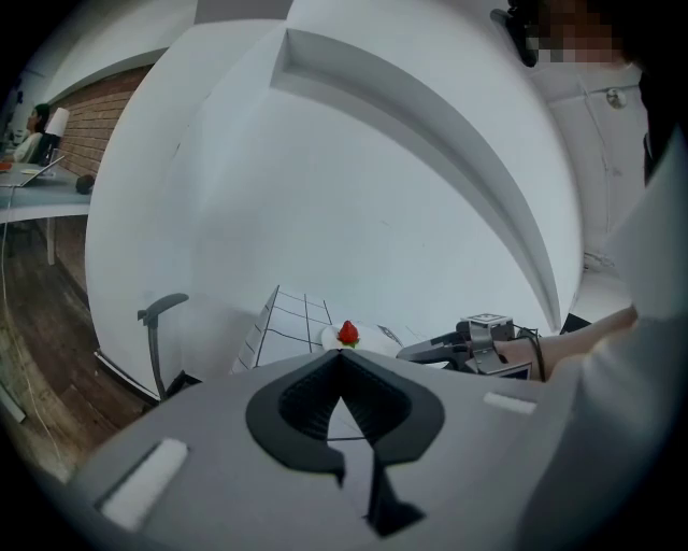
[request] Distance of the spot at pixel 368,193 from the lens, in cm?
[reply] Approx. 48.7 cm
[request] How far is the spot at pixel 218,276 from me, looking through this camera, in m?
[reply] Approx. 0.452 m
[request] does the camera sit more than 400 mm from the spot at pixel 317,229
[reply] Yes
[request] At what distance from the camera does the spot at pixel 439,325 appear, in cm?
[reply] Approx. 69.8 cm
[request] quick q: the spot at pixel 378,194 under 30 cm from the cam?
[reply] No
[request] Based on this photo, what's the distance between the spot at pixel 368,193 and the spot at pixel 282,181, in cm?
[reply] Approx. 26.9 cm
